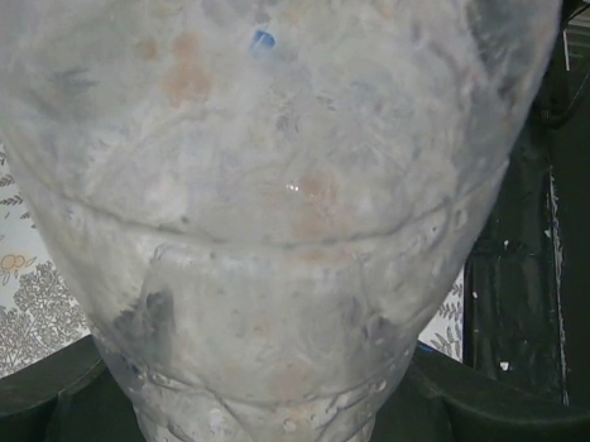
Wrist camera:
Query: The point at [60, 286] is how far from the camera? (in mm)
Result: 331 mm
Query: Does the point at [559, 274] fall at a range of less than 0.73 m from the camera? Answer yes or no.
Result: yes
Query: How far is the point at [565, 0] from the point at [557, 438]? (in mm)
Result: 459 mm
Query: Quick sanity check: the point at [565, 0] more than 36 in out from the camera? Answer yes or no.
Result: no
